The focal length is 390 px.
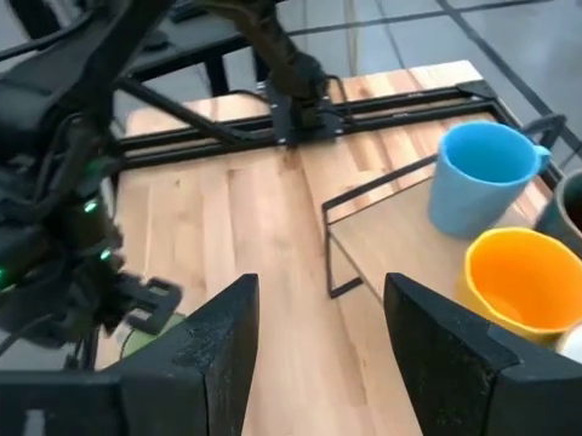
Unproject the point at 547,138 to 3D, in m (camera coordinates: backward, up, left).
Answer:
(-0.727, 0.147, -0.475)

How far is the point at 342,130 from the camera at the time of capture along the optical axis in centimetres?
74.3

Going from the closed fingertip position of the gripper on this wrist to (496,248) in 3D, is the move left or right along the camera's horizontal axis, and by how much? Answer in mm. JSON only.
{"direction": "right", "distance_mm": 157}

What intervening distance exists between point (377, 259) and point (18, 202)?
1.050ft

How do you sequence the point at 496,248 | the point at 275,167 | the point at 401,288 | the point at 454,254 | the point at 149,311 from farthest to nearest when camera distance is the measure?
the point at 275,167, the point at 454,254, the point at 149,311, the point at 496,248, the point at 401,288

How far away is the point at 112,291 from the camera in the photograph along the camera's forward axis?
0.369 m

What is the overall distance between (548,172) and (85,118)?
0.690 meters

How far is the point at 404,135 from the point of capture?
29.77 inches

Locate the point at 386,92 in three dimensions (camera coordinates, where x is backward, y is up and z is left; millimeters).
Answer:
(-841, 268, -203)

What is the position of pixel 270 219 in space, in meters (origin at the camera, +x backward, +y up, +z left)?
(-0.647, -0.003, 0.033)

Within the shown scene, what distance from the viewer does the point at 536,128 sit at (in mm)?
707

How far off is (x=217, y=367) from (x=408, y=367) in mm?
48

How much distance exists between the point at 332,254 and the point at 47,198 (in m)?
0.406

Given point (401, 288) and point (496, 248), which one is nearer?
point (401, 288)

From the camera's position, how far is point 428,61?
245.9cm

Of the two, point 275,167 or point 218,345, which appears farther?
point 275,167

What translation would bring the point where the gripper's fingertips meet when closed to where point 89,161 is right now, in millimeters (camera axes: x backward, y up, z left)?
(-182, 61, 160)

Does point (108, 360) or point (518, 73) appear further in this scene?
point (518, 73)

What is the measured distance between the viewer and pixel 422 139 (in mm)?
743

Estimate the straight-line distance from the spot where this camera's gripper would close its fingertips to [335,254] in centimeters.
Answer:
49.1

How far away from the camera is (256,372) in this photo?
0.494 m

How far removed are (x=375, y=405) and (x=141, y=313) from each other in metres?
0.289

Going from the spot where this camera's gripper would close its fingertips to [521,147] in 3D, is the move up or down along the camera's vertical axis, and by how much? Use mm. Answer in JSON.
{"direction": "up", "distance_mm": 88}

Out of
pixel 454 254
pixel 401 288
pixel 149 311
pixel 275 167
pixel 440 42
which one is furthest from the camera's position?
pixel 440 42

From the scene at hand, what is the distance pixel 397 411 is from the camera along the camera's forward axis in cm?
45.6

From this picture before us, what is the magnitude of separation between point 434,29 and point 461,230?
2767mm

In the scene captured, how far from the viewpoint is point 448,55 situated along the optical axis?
2.490 m
